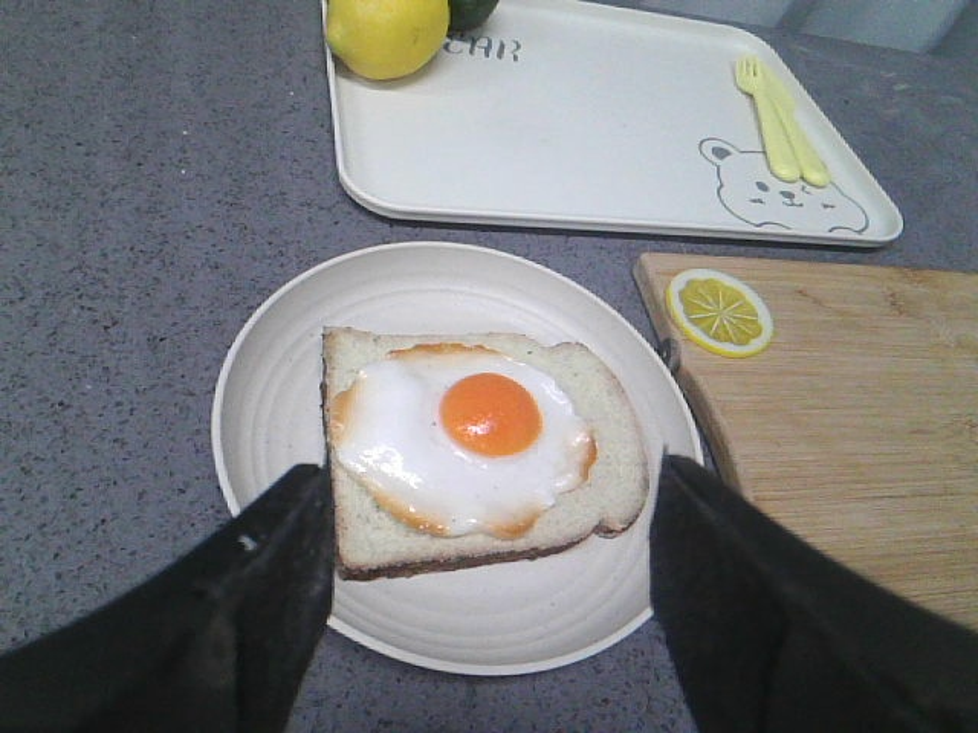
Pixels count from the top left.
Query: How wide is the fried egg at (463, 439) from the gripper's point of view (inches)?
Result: 3.5 inches
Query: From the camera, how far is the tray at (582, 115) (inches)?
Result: 20.5 inches
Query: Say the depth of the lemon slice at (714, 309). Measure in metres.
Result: 0.393 metres
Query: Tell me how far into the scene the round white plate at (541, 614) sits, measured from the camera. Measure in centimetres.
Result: 27.8 centimetres
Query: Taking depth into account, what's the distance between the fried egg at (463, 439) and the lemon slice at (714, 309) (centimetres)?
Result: 17.0 centimetres
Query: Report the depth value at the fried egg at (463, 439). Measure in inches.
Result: 11.6 inches
